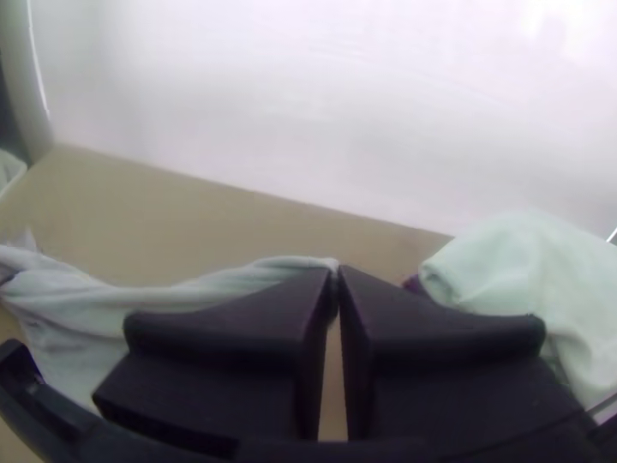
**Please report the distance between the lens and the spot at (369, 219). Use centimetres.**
Approx. 47.2 centimetres.

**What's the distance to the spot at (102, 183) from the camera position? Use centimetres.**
Approx. 47.9 centimetres.

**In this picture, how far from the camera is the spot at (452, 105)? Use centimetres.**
Approx. 40.5 centimetres.

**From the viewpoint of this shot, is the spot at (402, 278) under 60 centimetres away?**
Yes.

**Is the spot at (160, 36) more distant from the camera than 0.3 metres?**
Yes.

